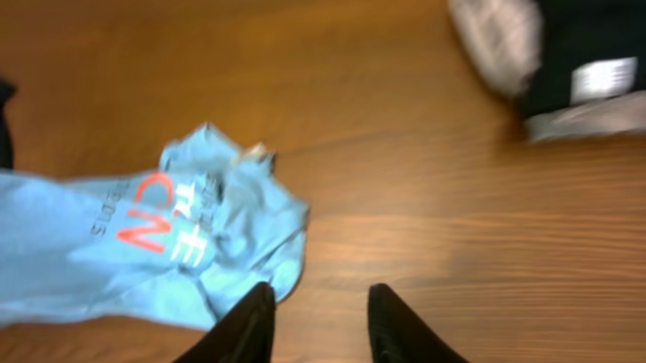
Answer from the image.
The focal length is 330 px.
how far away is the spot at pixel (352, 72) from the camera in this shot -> Roughly 489 mm from the viewpoint.
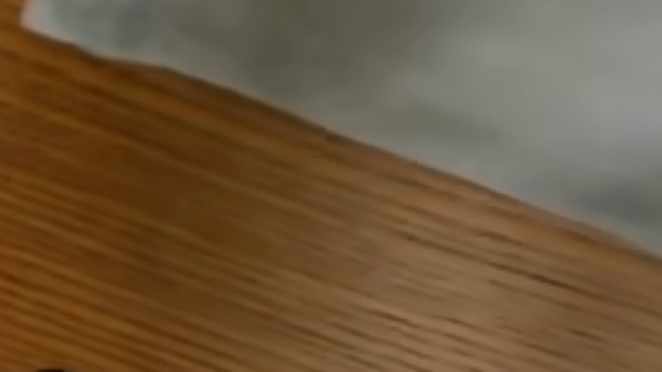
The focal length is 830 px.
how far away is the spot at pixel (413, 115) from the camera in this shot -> Roughly 128 mm from the viewpoint.
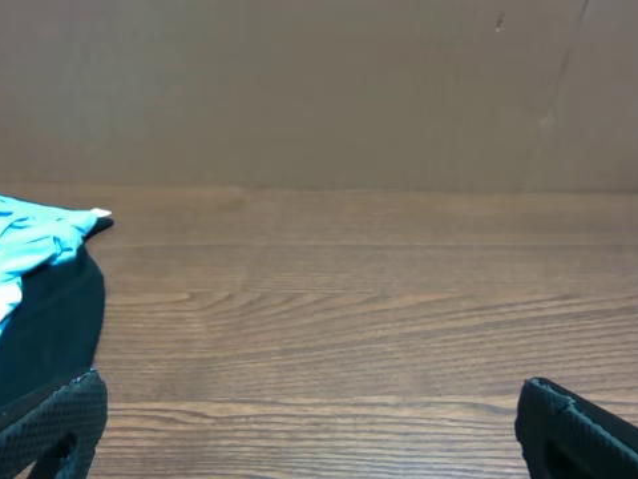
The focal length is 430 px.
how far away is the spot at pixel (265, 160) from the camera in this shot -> Roughly 597 mm from the viewpoint.
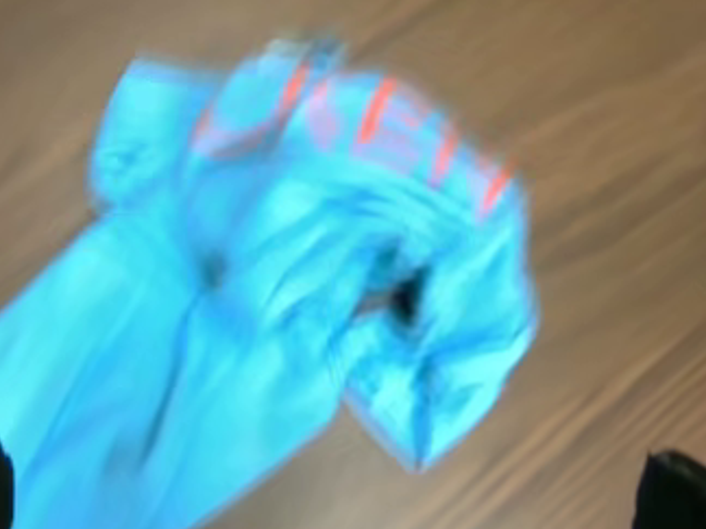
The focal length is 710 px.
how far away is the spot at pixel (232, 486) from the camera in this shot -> Roughly 396 mm from the viewpoint.
